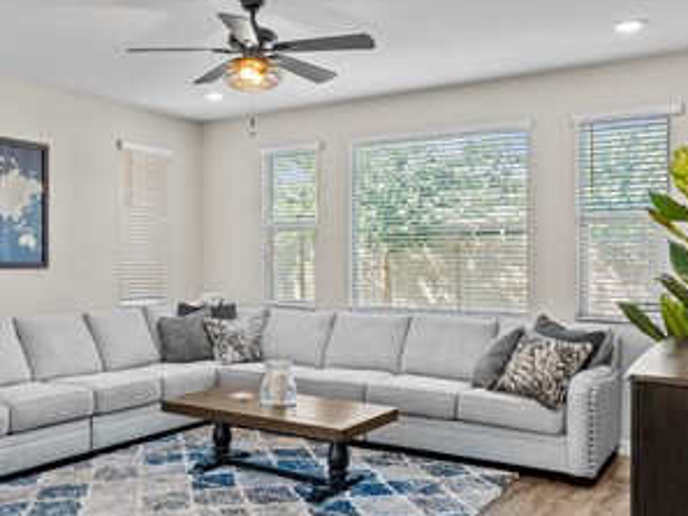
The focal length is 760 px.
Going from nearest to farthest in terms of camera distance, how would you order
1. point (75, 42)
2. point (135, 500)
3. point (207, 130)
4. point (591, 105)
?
point (135, 500)
point (75, 42)
point (591, 105)
point (207, 130)

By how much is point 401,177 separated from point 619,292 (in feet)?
6.01

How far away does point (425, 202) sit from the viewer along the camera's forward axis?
6.13 metres

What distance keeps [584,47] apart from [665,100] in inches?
27.2

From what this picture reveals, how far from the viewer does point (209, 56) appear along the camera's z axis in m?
5.01

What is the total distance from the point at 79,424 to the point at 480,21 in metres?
3.37

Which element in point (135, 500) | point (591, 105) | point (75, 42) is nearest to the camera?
point (135, 500)

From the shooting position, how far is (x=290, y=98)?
248 inches

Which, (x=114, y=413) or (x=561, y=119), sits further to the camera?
(x=561, y=119)

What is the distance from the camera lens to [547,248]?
567cm

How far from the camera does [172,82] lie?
5610 mm

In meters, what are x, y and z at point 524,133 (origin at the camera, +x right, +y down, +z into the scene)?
(1.27, -0.89, 5.76)

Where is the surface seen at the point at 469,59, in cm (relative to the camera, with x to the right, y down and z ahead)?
(80, -131, 523)

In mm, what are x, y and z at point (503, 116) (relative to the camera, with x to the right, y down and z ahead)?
(1136, -1024, 5821)

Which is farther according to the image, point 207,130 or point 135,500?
point 207,130

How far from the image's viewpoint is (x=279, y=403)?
13.9ft

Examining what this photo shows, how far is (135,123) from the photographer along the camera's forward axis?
6.45 meters

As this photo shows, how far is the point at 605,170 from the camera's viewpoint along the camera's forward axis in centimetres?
550

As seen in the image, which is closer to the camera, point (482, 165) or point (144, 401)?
point (144, 401)

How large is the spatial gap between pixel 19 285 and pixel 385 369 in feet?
9.19

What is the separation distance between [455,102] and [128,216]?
2.83 meters

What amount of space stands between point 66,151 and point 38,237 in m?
0.74

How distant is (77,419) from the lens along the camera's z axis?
4506mm
